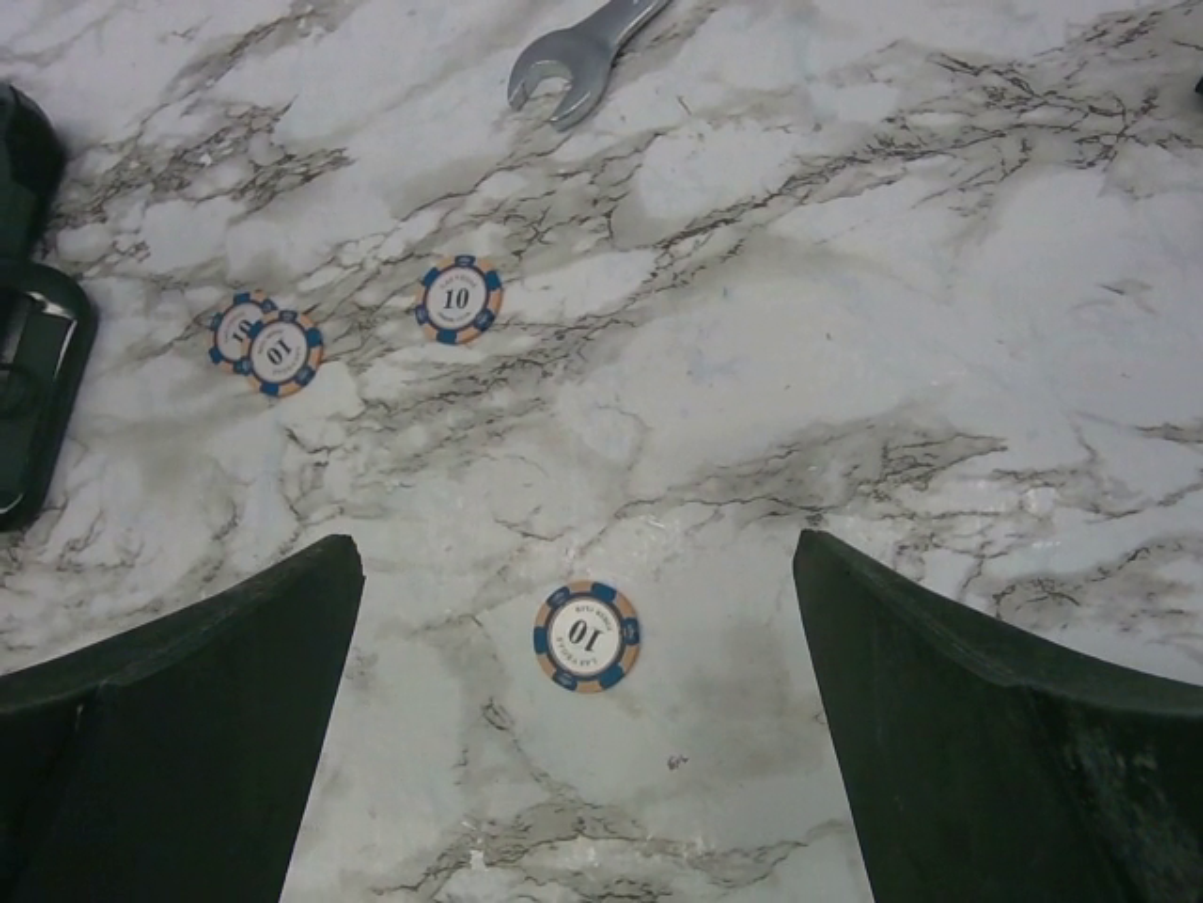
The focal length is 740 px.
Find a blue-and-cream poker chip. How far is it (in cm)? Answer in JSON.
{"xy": [245, 311], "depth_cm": 34.6}
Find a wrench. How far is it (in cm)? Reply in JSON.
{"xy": [578, 55], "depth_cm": 32.0}
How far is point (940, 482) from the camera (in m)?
0.250
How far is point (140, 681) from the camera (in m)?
0.080
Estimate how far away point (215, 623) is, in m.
0.098
